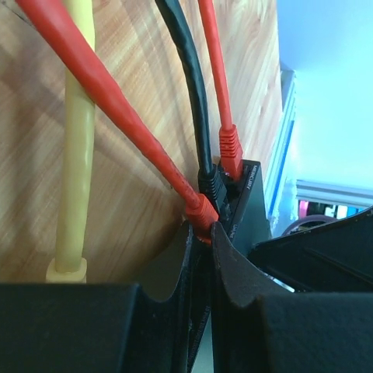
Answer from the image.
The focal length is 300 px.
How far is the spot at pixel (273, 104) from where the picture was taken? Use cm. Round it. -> Approximately 32 centimetres
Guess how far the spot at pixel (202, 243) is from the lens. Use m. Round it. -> Approximately 0.16 metres
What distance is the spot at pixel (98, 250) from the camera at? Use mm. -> Approximately 100 millimetres
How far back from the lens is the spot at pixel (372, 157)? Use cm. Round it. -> Approximately 51 centimetres
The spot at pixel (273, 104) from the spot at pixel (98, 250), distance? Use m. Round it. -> Approximately 0.27 metres
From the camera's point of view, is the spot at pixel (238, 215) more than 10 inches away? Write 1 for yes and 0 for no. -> 0
